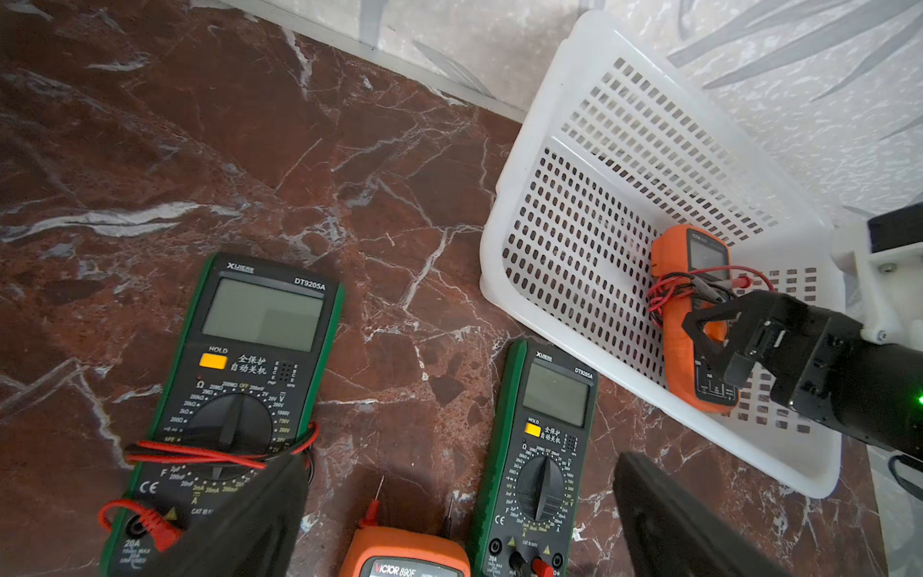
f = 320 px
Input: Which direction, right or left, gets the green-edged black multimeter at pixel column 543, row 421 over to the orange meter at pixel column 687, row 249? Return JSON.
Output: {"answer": "right"}
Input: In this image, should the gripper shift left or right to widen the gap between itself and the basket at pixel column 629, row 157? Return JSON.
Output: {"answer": "left"}
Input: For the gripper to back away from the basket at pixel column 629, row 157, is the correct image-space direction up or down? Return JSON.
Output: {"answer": "down"}
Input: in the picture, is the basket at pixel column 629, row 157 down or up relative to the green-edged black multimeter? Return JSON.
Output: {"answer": "up"}
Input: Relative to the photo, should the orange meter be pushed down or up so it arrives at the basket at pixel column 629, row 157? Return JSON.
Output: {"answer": "up"}
